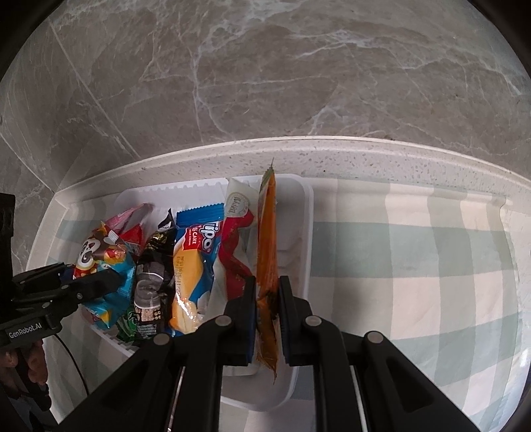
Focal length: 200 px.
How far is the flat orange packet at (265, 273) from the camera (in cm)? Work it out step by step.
True size ≈ 1.1 cm
Opposite edges: (256, 273), (278, 273)
Apparent size = 278 - 256 = 22 px
Depth = focal length × true size / apparent size = 200 × 1.1 / 22 = 10.0 cm
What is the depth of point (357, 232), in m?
0.174
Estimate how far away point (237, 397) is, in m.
0.107
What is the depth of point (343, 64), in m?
0.099
